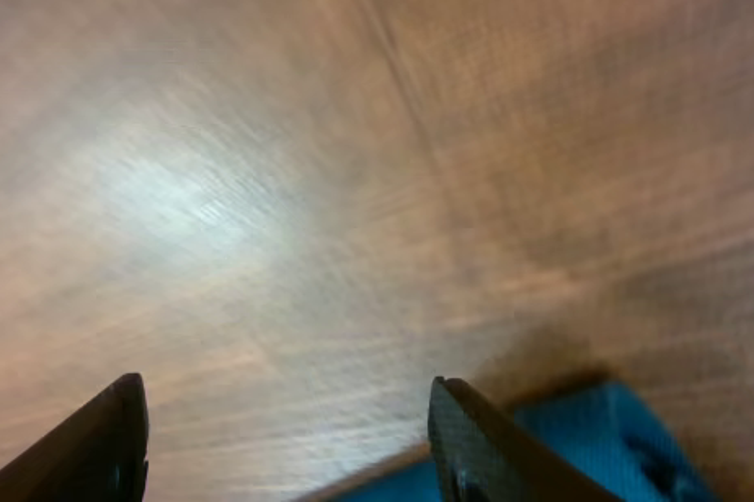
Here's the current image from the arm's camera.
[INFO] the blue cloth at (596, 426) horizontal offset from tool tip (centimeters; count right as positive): 7.3
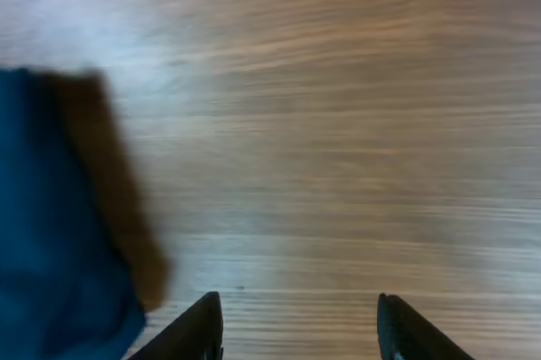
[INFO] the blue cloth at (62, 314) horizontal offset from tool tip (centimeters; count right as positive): -11.8
